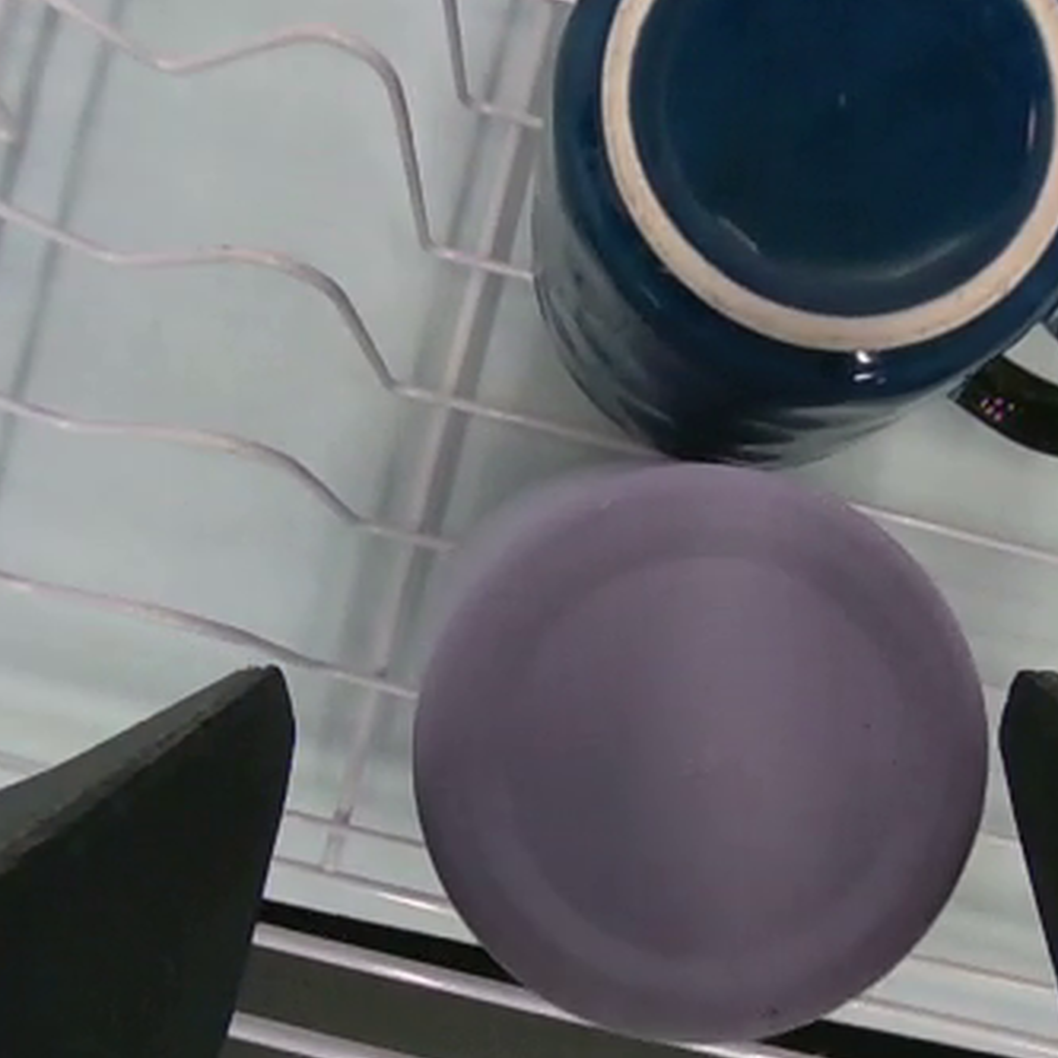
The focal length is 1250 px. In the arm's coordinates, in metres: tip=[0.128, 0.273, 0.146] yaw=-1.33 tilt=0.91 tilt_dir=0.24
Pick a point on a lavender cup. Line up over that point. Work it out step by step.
Lavender cup: pixel (700, 716)
Where the gripper would land: (646, 704)
Offset right in the image ≈ 0.005 m
Offset up in the image ≈ 0.001 m
Image right, in the arm's axes = (cos(yaw), sin(yaw)) = (cos(-1.33), sin(-1.33)) = (0.238, -0.971)
Image up, in the arm's axes = (-sin(yaw), cos(yaw)) = (0.971, 0.238)
Move = offset right · image right + offset up · image up = 0.005 · (0.238, -0.971) + 0.001 · (0.971, 0.238) = (0.002, -0.005) m
Goal = tip + move = (0.128, 0.273) + (0.002, -0.005) = (0.130, 0.268) m
Distance to move = √(0.002² + (-0.005)²) = 0.005 m
Lined up already (within 0.02 m)? 0.005 < 0.02, so yes
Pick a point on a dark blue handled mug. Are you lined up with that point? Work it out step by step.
Dark blue handled mug: pixel (827, 141)
Where the gripper would land: (646, 704)
Offset right in the image ≈ 0.026 m
Offset up in the image ≈ 0.077 m
Image right, in the arm's axes = (cos(yaw), sin(yaw)) = (cos(-1.33), sin(-1.33)) = (0.238, -0.971)
Image up, in the arm's axes = (-sin(yaw), cos(yaw)) = (0.971, 0.238)
Move = offset right · image right + offset up · image up = 0.026 · (0.238, -0.971) + 0.077 · (0.971, 0.238) = (0.081, -0.007) m
Goal = tip + move = (0.128, 0.273) + (0.081, -0.007) = (0.209, 0.266) m
Distance to move = √(0.081² + (-0.007)²) = 0.081 m
Lined up (within 0.02 m)? 0.081 ≥ 0.02, so no
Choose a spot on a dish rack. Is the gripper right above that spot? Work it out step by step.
Dish rack: pixel (87, 357)
Where the gripper would land: (646, 704)
Offset right in the image ≈ -0.125 m
Offset up in the image ≈ 0.066 m
Image right, in the arm's axes = (cos(yaw), sin(yaw)) = (cos(-1.33), sin(-1.33)) = (0.238, -0.971)
Image up, in the arm's axes = (-sin(yaw), cos(yaw)) = (0.971, 0.238)
Move = offset right · image right + offset up · image up = -0.125 · (0.238, -0.971) + 0.066 · (0.971, 0.238) = (0.034, 0.137) m
Goal = tip + move = (0.128, 0.273) + (0.034, 0.137) = (0.162, 0.410) m
Distance to move = √(0.034² + 0.137²) = 0.141 m
Lined up (within 0.02 m)? 0.141 ≥ 0.02, so no
